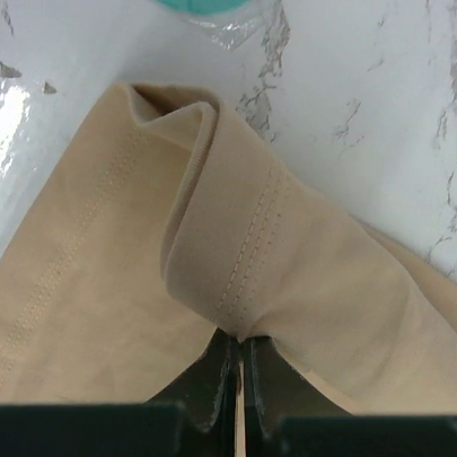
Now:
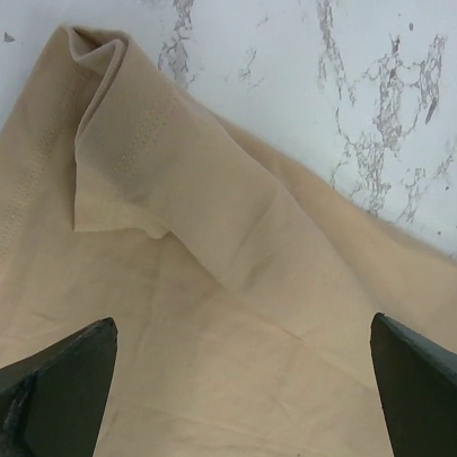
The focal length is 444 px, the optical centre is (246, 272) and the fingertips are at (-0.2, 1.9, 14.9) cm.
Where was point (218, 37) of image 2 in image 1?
[314, 86]
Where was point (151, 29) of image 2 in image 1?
[229, 77]
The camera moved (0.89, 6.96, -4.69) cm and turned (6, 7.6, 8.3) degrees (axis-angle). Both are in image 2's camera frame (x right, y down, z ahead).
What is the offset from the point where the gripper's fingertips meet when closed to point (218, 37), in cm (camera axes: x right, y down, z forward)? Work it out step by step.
In image 1: (314, 86)
Lens distortion: small
Without the rotation = (314, 86) rotated by (-6, -7.6, -8.3) degrees = (230, 136)
Shift in y = 136 - 37 = 99 px
Pixels from centre = 136 - 272 = -136 px
Depth = (focal length * move down - pixels from centre * move ahead) / shift = (444 * 6.96 - (-136) * (-4.69)) / 99 = (3090.24 - 637.84) / 99 = 2452.4 / 99 = 24.8 cm
Right of the camera = (x - centre x) * depth / focal length = (218 - 246) * 24.8 / 444 = -1.6 cm
Down from the camera = (y - centre y) * depth / focal length = (37 - 272) * 24.8 / 444 = -13.1 cm
From the fingertips = (right, down, depth) - fingertips = (-1.6, -13.1, 24.8) - (-0.2, 1.9, 14.9) = (-1.4, -15.0, 9.9) cm
Would the fingertips close on that exact spot? no
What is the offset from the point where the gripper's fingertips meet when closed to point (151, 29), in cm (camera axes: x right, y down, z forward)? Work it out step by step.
In image 1: (229, 77)
Lens distortion: small
Without the rotation = (229, 77) rotated by (-6, -7.6, -8.3) degrees = (147, 136)
Shift in y = 136 - 29 = 107 px
Pixels from centre = 136 - 272 = -136 px
Depth = (focal length * move down - pixels from centre * move ahead) / shift = (444 * 6.96 - (-136) * (-4.69)) / 107 = (3090.24 - 637.84) / 107 = 2452.4 / 107 = 22.9 cm
Right of the camera: about -5.0 cm
Down from the camera: about -12.7 cm
From the fingertips = (right, down, depth) - fingertips = (-5.0, -12.7, 22.9) - (-0.2, 1.9, 14.9) = (-4.8, -14.6, 8.0) cm
Would the fingertips close on that exact spot? no
